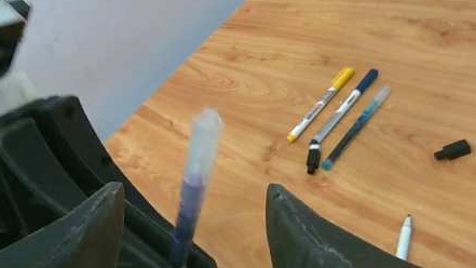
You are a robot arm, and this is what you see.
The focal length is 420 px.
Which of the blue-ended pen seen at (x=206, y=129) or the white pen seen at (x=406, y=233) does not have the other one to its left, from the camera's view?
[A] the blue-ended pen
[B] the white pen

A

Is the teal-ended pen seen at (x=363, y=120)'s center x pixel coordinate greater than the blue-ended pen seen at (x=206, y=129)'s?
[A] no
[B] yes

B

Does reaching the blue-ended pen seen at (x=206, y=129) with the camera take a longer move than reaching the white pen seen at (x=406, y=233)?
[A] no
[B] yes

A

